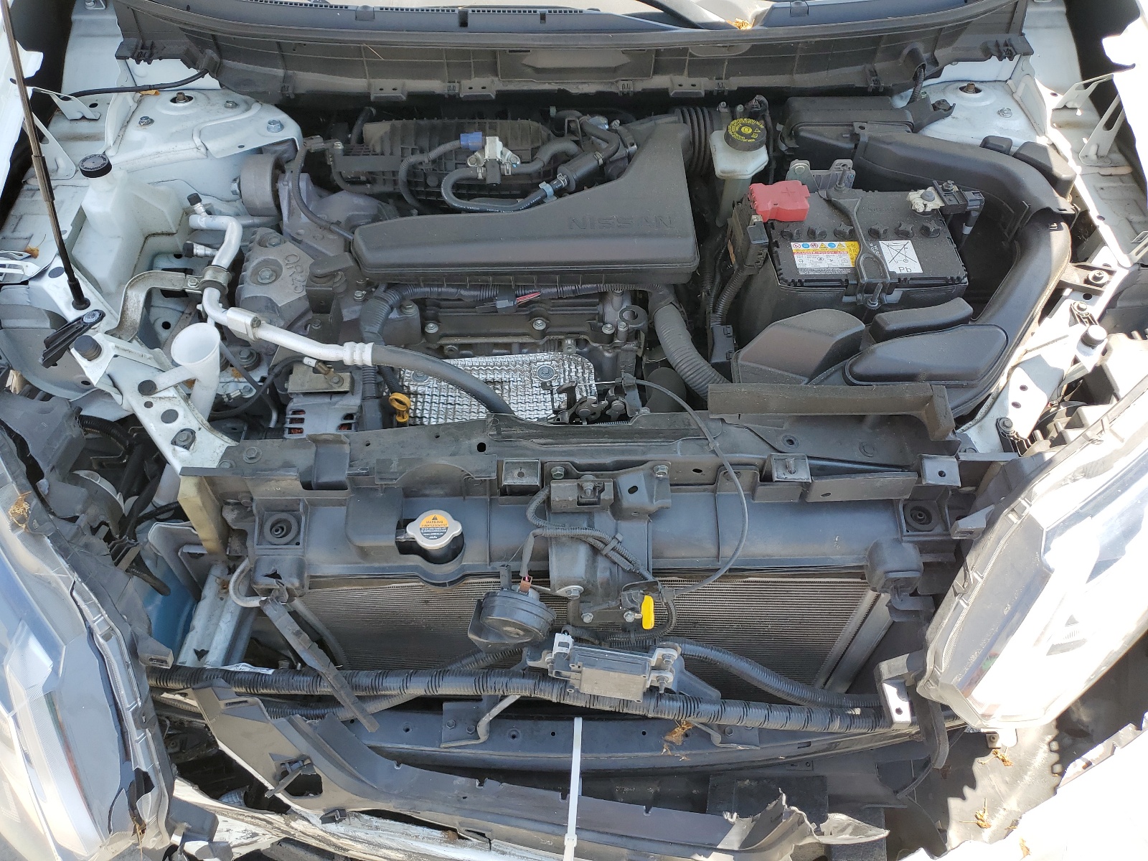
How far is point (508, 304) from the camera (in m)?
1.04
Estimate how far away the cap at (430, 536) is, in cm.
87.5
